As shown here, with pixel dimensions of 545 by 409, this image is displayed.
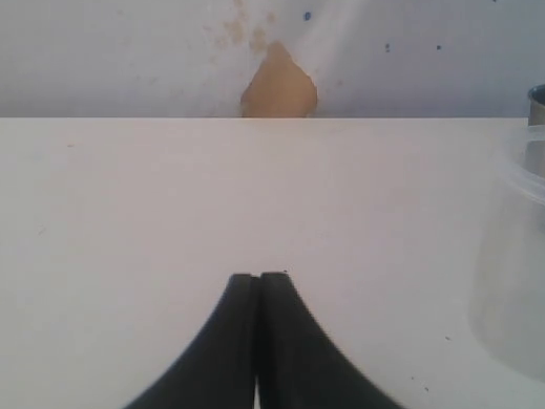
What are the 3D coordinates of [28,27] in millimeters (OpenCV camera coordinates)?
(-334, -242, 685)

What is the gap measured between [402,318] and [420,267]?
0.066 m

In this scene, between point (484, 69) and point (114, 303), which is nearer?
point (114, 303)

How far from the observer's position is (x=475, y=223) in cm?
50.5

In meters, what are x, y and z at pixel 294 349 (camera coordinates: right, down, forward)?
(0.003, 0.023, 0.085)

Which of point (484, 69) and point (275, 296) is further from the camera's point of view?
point (484, 69)

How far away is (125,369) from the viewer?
0.347m

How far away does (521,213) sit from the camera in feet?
1.030

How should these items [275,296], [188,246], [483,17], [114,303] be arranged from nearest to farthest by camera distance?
[275,296] < [114,303] < [188,246] < [483,17]

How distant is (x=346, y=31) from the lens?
2.304 ft

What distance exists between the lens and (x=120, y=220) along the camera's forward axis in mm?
499

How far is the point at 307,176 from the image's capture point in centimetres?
58.3

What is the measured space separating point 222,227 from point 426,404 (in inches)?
9.26

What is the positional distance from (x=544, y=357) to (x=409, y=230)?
165 millimetres

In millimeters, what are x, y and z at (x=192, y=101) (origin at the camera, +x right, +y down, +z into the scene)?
(-118, -152, 749)

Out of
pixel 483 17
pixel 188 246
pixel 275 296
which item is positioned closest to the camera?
pixel 275 296

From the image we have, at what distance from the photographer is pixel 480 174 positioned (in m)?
0.595

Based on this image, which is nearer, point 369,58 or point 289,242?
point 289,242

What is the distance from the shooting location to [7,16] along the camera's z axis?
67.6cm

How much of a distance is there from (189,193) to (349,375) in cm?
47.9

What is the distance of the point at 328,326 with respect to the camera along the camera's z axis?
1.259ft

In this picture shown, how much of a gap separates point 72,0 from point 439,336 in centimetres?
60.3

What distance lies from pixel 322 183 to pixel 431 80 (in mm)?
287
